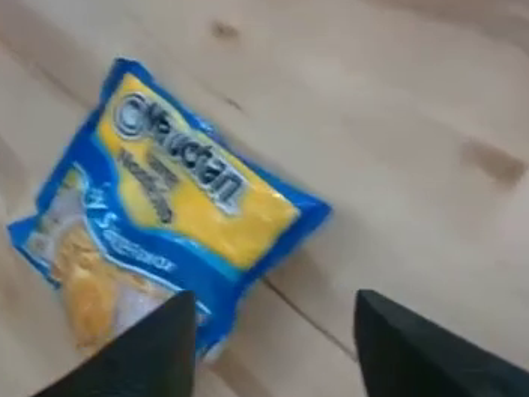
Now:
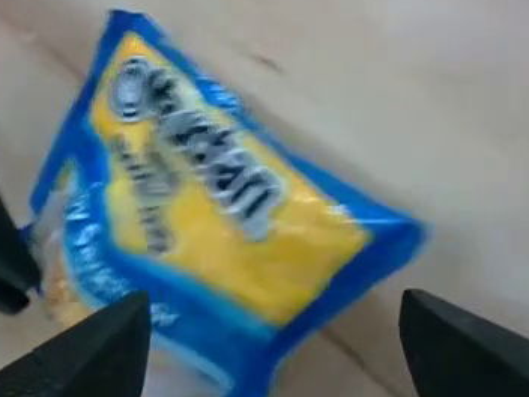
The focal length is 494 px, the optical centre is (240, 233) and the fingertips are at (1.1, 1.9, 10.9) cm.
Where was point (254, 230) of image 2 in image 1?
[228, 209]
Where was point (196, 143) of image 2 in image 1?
[188, 154]
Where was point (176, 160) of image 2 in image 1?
[174, 166]
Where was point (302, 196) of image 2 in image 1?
[258, 188]
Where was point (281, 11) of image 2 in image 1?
[242, 68]
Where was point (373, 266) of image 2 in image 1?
[301, 231]
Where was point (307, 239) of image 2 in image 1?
[262, 215]
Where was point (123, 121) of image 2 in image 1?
[127, 138]
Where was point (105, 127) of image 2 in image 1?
[111, 142]
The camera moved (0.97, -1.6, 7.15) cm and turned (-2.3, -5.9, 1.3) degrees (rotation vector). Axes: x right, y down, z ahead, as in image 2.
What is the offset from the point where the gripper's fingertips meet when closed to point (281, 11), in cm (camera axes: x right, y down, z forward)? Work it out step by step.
In image 1: (242, 68)
Lens distortion: small
Corrected for the turn = (242, 68) rotated by (2.3, 5.9, -1.3) degrees = (289, 44)
Shift in y = 44 - 11 = 33 px
Pixels from centre = 44 - 233 = -189 px
Depth = (focal length × move down - pixels from centre × move ahead) / shift = (494 × (-1.6) - (-189) × 7.15) / 33 = (-790.4 - (-1351.35)) / 33 = 560.95 / 33 = 17.0 cm
Right of the camera = (x - centre x) × depth / focal length = (281 - 240) × 17.0 / 494 = 1.4 cm
Down from the camera = (y - centre y) × depth / focal length = (11 - 233) × 17.0 / 494 = -7.6 cm
From the fingertips = (right, down, depth) - fingertips = (1.4, -7.6, 17.0) - (1.1, 1.9, 10.9) = (0.3, -9.5, 6.1) cm
Is that point where the fingertips would close? no
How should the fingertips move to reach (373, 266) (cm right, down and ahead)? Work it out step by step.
In image 1: (301, 231)
Lens distortion: small
Corrected for the turn = (301, 231) rotated by (2.3, 5.9, -1.3) degrees = (353, 209)
Shift in y = 209 - 266 = -57 px
Pixels from centre = 209 - 233 = -24 px
Depth = (focal length × move down - pixels from centre × move ahead) / shift = (494 × (-1.6) - (-24) × 7.15) / (-57) = (-790.4 - (-171.6)) / (-57) = -618.8 / (-57) = 10.9 cm
Right of the camera = (x - centre x) × depth / focal length = (373 - 240) × 10.9 / 494 = 2.9 cm
Down from the camera = (y - centre y) × depth / focal length = (266 - 233) × 10.9 / 494 = 0.7 cm
From the fingertips = (right, down, depth) - fingertips = (2.9, 0.7, 10.9) - (1.1, 1.9, 10.9) = (1.8, -1.2, 0.0) cm
Is that point where the fingertips would close? maybe
